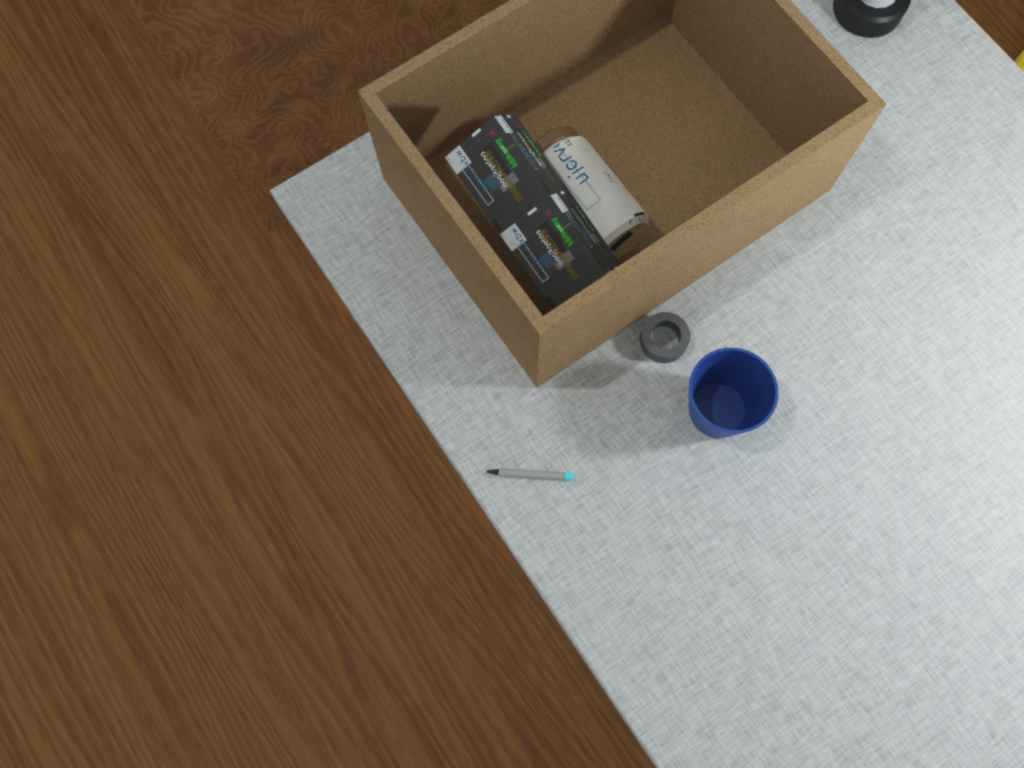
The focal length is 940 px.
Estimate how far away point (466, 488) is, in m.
1.67
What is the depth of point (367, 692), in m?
1.57
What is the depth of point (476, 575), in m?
1.62
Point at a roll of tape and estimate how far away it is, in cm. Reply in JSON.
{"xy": [664, 322], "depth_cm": 99.0}
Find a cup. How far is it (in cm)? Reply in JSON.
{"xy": [731, 392], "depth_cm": 97.6}
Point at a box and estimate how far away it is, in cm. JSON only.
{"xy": [532, 209], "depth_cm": 89.2}
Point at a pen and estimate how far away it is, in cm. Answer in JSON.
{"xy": [531, 474], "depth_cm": 95.0}
